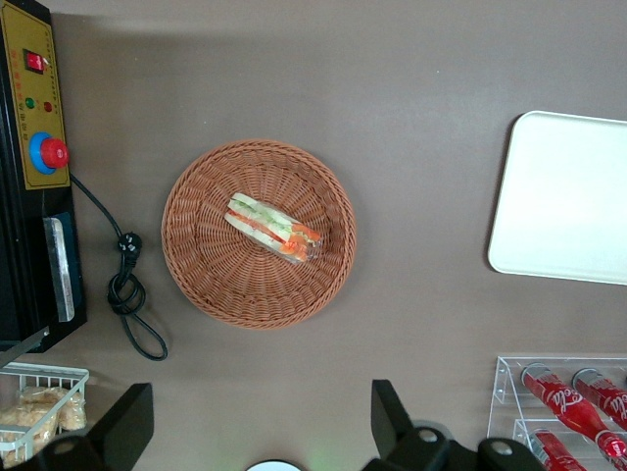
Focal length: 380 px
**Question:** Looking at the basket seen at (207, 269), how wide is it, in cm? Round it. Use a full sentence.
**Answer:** The width across the basket seen at (207, 269) works out to 30 centimetres.

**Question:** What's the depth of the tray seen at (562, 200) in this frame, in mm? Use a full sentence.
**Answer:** The estimated depth of the tray seen at (562, 200) from the camera is 635 millimetres.

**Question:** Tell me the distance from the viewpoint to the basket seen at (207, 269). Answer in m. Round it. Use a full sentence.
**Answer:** The depth of the basket seen at (207, 269) is 0.61 metres.

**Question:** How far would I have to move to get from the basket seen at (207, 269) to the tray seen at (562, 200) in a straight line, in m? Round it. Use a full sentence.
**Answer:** Taking depth into account, the basket seen at (207, 269) and the tray seen at (562, 200) are 0.60 metres apart.

